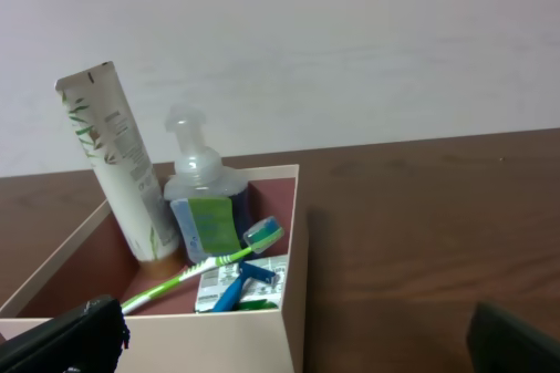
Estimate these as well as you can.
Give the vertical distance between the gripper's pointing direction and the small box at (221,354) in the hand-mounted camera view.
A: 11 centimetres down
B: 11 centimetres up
A

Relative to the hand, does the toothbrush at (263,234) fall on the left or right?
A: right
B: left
B

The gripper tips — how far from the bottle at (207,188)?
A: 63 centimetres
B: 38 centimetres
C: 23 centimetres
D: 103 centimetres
C

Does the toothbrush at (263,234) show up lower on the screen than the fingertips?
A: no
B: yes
A

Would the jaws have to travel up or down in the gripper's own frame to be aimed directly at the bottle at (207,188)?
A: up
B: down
B

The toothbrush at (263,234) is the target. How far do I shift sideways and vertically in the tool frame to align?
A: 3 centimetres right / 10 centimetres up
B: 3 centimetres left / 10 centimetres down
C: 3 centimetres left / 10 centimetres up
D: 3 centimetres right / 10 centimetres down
B

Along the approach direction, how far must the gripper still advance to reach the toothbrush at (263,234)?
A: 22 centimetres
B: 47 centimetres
A

